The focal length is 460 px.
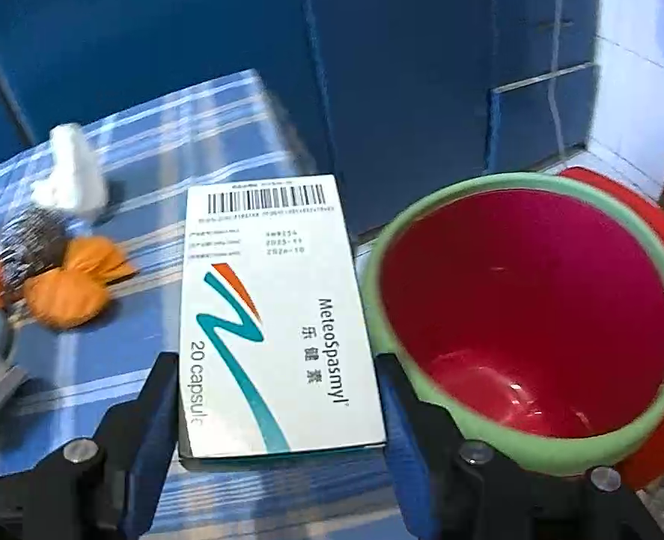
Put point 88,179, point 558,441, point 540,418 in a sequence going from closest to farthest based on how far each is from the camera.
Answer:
1. point 558,441
2. point 88,179
3. point 540,418

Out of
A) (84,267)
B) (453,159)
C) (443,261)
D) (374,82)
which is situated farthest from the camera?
(453,159)

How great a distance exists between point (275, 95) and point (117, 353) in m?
0.57

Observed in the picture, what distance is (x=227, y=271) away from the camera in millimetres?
123

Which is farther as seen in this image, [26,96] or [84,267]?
[26,96]

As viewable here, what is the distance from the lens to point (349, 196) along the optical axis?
2.953 feet

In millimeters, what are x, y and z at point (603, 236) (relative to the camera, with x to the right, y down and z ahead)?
(227, -25, 333)

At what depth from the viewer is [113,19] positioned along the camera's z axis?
0.50 metres

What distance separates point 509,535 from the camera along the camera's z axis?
0.196 feet

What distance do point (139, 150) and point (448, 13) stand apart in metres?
0.63

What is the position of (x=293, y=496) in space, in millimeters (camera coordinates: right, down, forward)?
(-13, 87, 161)

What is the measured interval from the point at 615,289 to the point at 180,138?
1.272ft

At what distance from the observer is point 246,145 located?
0.33 meters

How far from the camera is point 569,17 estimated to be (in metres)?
0.83

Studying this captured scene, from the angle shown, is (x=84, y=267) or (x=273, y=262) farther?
(x=84, y=267)

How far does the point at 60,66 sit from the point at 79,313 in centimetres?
48.2

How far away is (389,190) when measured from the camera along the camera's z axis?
3.065 ft

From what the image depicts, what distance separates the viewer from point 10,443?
18.1 centimetres

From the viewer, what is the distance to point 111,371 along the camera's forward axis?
20.9cm

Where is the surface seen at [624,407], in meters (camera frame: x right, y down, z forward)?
(0.246, 0.114, 0.313)

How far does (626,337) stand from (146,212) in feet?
1.27

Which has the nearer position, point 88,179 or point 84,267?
point 84,267

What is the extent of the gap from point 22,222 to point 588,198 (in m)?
0.42
